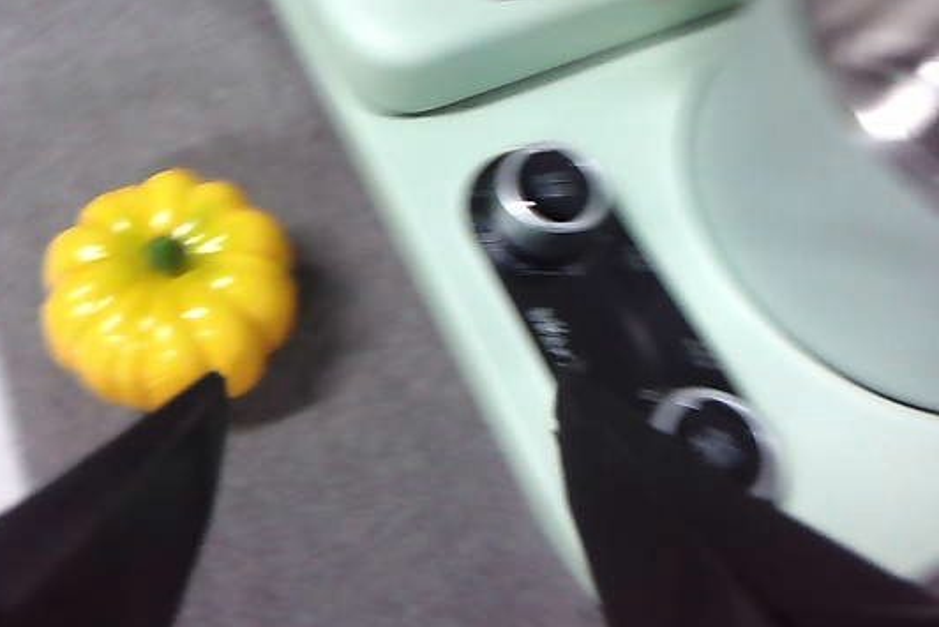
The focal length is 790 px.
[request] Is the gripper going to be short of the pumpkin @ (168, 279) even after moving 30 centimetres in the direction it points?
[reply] no
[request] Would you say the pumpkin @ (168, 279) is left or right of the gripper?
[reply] left
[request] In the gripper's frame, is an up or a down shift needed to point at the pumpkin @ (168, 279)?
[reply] down
